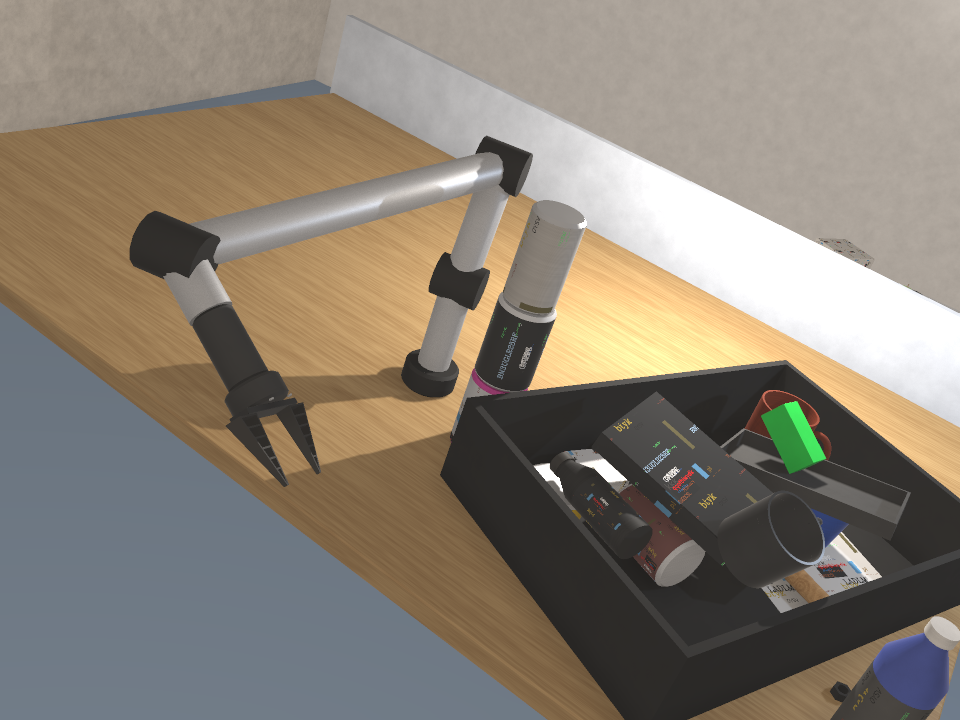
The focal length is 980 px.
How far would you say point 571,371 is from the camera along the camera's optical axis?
1.52 meters

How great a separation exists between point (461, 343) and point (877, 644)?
70.4 cm

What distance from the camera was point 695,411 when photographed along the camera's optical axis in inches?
56.07

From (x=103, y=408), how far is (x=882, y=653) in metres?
2.13

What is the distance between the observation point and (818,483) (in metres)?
1.27

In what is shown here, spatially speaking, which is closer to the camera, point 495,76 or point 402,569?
point 402,569

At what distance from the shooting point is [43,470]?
2319 millimetres

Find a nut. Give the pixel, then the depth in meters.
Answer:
[840,691], 1.091 meters

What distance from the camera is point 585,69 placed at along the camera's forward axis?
462.8 cm

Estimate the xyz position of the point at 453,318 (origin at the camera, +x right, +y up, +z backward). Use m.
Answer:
(-0.035, 0.055, -1.296)

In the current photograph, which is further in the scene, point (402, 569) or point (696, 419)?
point (696, 419)

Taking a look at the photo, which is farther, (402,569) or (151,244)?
(402,569)

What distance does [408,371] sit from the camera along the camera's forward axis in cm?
133.9

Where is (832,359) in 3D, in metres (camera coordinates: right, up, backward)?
(0.670, 0.001, -1.854)

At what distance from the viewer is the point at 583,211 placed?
80.55 inches

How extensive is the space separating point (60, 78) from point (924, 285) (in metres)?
3.69

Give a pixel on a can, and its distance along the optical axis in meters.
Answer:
(512, 347), 1.167 meters

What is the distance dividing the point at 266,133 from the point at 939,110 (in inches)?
123.47

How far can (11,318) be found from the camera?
9.102 feet
